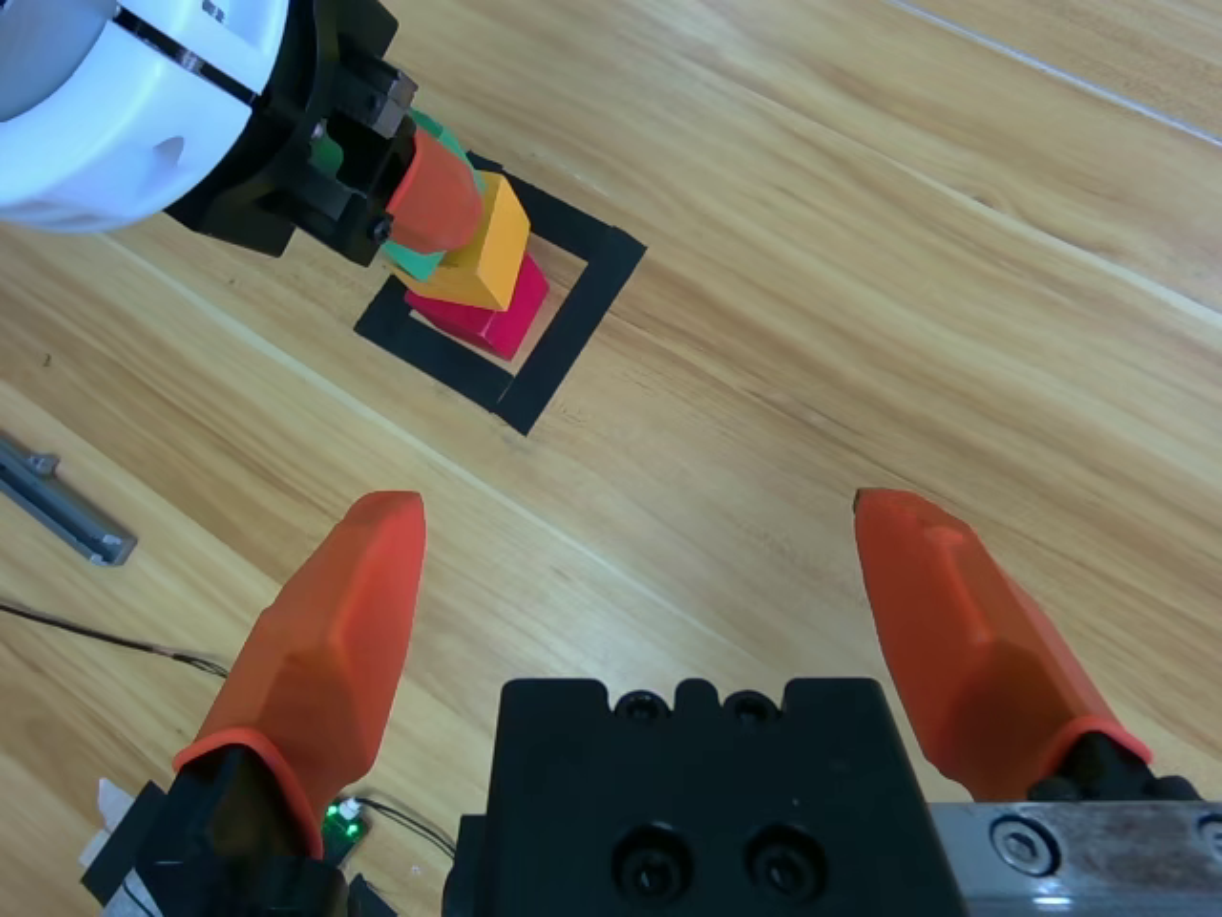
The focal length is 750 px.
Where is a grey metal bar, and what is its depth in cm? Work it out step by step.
Pixel: (69, 509)
Opposite edges: (42, 524), (71, 486)
Apparent size = sqrt((71 - 42)**2 + (524 - 486)**2) = 48 px
True size ~ 2.4 cm
Depth = focal length * true size / apparent size = 750 * 2.4 / 48 = 37.5 cm
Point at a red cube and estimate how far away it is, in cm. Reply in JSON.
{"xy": [487, 319], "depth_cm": 30.8}
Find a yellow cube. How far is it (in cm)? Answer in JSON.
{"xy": [487, 241], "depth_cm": 26.5}
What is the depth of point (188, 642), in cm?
34.9
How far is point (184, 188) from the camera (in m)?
0.132
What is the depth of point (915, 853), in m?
0.065
